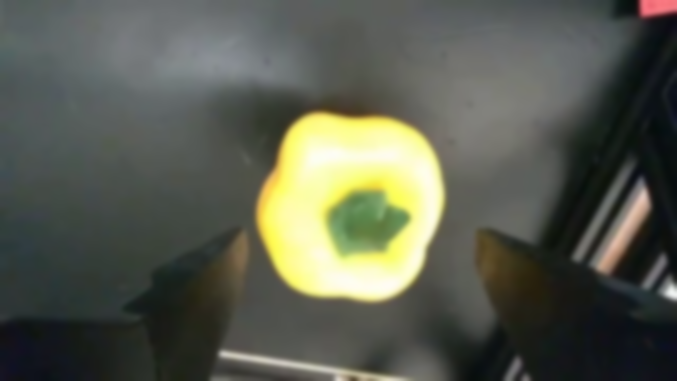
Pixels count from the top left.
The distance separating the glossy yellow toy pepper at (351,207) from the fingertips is 2.3 cm.
